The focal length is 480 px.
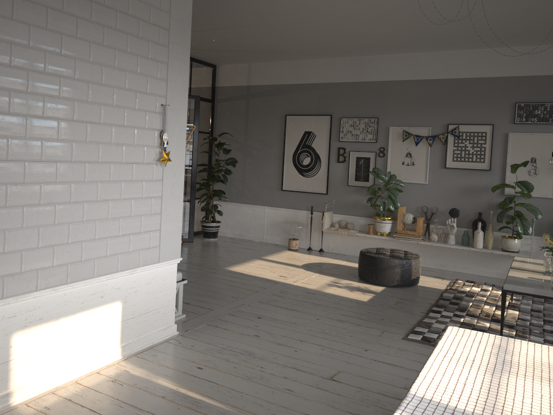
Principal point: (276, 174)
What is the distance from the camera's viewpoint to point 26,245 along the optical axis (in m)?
2.57

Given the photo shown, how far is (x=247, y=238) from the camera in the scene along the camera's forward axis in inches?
321

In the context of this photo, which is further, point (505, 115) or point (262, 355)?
point (505, 115)

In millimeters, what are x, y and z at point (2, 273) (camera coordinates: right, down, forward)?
(-1415, 507, 2467)

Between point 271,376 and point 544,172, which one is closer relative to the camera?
point 271,376

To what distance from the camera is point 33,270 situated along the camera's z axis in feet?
8.61

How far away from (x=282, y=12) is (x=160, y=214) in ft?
9.36

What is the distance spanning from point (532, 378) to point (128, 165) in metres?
2.55

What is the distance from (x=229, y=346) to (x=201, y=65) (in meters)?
5.66

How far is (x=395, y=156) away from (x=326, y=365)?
13.7 feet

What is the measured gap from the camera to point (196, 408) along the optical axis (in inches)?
104

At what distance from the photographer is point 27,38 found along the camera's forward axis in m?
2.50

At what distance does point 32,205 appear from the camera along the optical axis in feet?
8.52

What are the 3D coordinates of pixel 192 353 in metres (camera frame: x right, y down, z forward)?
(-0.59, 1.26, 3.36)

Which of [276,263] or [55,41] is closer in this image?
[55,41]

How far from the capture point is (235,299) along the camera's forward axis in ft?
15.4

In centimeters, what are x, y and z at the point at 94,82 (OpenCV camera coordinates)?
(-110, -56, 290)

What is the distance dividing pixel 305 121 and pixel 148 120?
454cm

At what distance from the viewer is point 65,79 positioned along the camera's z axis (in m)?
2.72

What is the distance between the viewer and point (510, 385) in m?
1.38

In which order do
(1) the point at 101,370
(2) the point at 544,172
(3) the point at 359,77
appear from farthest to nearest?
(3) the point at 359,77 → (2) the point at 544,172 → (1) the point at 101,370

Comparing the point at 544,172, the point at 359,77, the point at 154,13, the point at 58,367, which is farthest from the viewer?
the point at 359,77

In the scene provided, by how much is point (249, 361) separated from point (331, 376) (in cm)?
57
